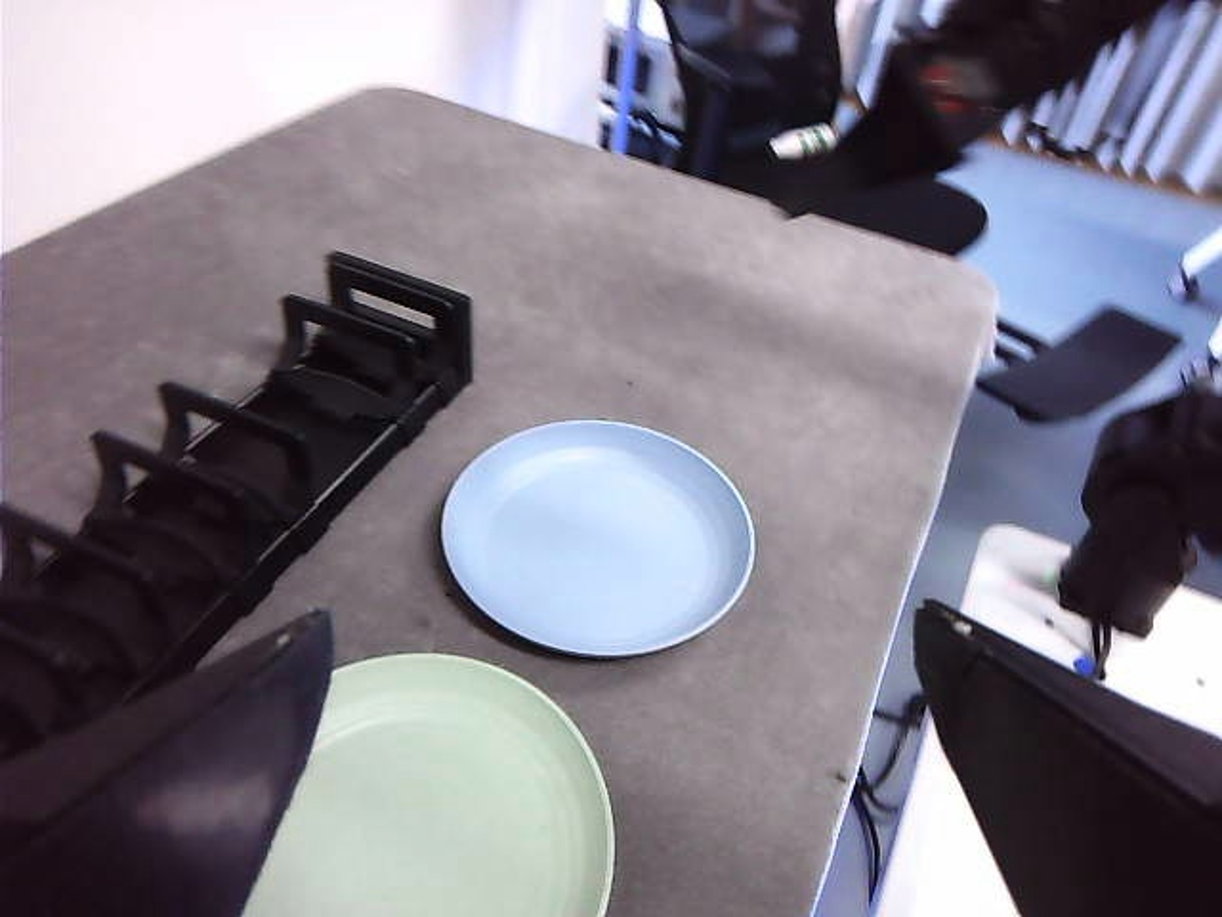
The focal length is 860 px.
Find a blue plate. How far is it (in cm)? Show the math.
Location: (598, 537)
Edges: (440, 539), (755, 539)
Apparent span = 755 - 440 = 315 px
Physical span ≈ 20.2 cm
Distance from the camera = focal length * physical span / apparent span = 860 * 20.2 / 315 = 55.1 cm
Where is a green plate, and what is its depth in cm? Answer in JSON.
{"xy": [447, 791], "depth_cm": 43.8}
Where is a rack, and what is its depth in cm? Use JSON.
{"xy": [230, 497], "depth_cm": 47.5}
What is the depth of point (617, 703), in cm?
49.1
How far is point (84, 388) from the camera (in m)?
0.63
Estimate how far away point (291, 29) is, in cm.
95.0
